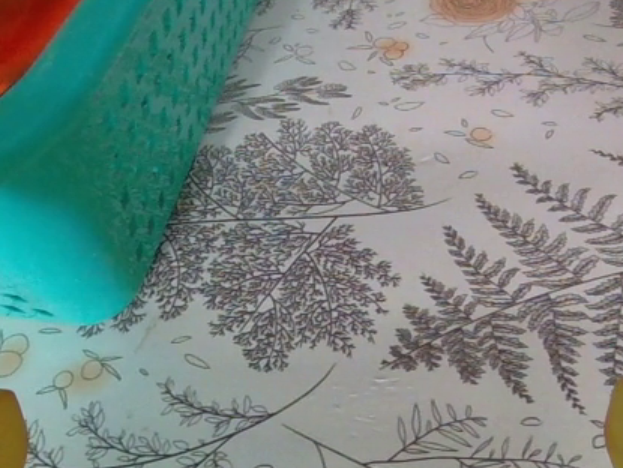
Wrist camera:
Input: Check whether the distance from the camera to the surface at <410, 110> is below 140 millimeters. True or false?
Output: False
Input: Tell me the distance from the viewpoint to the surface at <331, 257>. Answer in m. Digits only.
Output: 0.195
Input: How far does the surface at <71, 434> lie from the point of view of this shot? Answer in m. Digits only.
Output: 0.169
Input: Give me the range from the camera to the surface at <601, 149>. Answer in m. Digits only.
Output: 0.208
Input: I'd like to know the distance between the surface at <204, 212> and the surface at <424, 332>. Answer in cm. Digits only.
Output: 9.0
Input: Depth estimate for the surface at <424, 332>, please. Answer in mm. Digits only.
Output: 175
